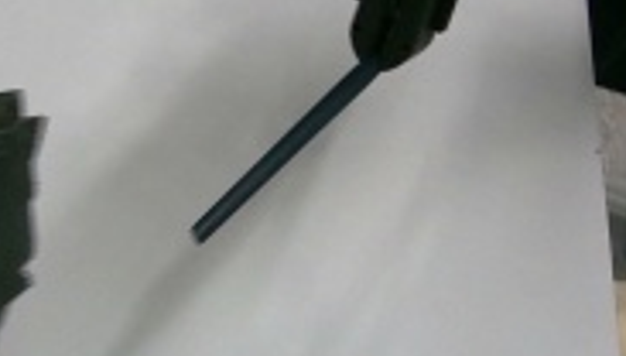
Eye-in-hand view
Relative to the camera, the spot at pixel 514,289 sits at a depth of 30.6 cm.
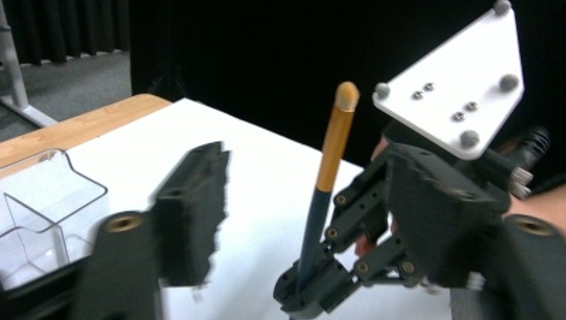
Relative to the camera, the spot at pixel 266,286 sits at a depth of 30.5 cm.
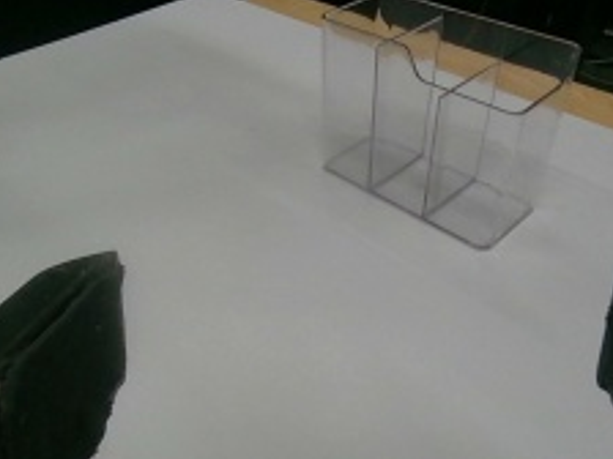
Relative to the camera, the spot at pixel 365,433 sits at a depth of 24.8 cm.
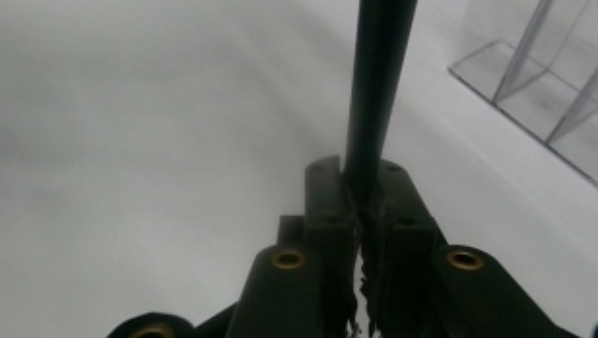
Relative to the camera, the spot at pixel 587,302 sits at a depth of 19.7 cm.
